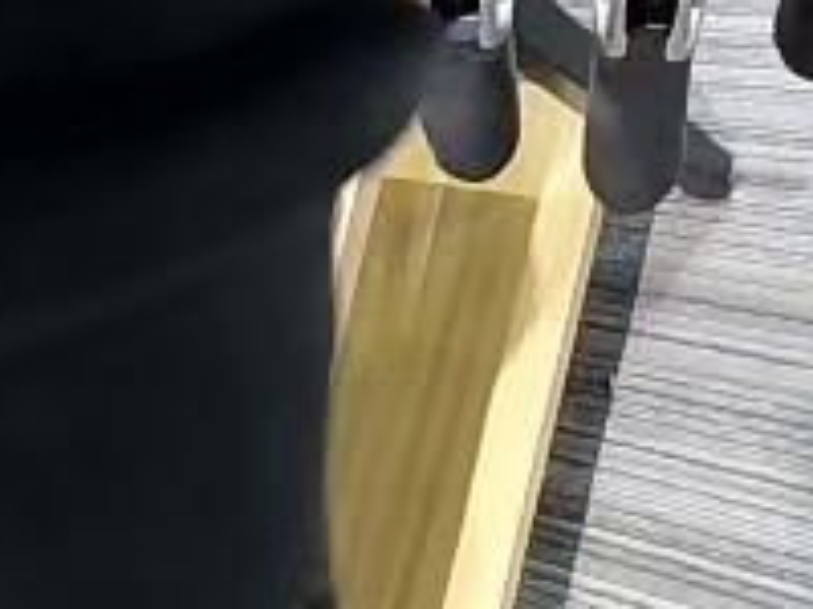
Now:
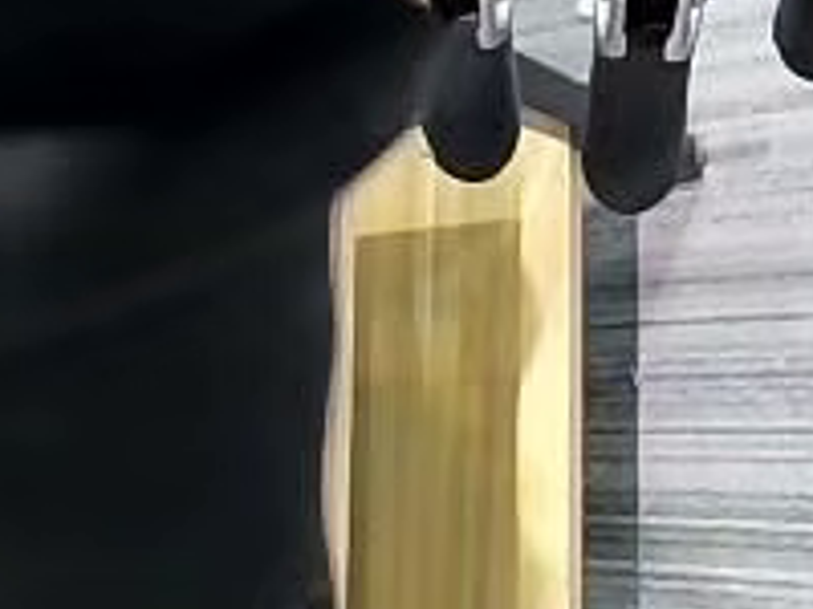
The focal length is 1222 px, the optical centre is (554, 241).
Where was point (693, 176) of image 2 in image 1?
[707, 190]
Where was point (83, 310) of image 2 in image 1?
on the gripper
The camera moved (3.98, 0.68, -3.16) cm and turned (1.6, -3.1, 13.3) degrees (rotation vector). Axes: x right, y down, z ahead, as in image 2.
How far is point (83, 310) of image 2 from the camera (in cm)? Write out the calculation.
Same point in image 1: it moves with the camera, so can't triangulate
Depth ≈ 5.1 cm
